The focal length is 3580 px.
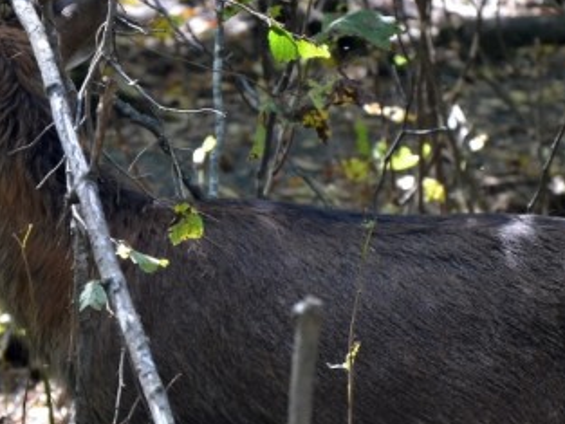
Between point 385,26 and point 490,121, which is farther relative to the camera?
point 490,121

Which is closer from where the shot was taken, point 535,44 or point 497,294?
point 497,294

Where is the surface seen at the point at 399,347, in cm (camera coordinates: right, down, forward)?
(29, 34, 899)

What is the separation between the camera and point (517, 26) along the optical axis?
2007cm

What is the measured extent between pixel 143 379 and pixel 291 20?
5835mm

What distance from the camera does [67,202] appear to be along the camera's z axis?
722 centimetres

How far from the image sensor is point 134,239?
9.69 metres

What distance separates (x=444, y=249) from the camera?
9215mm

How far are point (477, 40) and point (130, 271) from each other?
4.92 metres

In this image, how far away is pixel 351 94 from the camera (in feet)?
34.2

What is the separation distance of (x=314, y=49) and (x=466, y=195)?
5.02 metres

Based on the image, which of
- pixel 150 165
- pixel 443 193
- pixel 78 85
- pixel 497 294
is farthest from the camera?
pixel 150 165

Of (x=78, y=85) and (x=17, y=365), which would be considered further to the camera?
(x=17, y=365)

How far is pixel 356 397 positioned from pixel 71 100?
58.7 inches

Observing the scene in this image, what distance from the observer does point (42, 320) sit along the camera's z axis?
9896 millimetres

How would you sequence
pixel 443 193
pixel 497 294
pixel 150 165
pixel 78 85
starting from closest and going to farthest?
pixel 497 294
pixel 78 85
pixel 443 193
pixel 150 165

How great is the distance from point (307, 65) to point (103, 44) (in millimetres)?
5243

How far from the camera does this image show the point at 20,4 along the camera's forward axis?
7088 mm

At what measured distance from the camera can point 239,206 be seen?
9.74 metres

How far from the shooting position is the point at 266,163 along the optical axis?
11749 millimetres

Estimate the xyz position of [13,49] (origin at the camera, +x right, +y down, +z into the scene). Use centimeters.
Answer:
(-75, -45, 1000)

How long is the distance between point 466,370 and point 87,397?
4.42ft

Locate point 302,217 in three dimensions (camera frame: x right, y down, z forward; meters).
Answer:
(0.05, 0.01, 9.59)
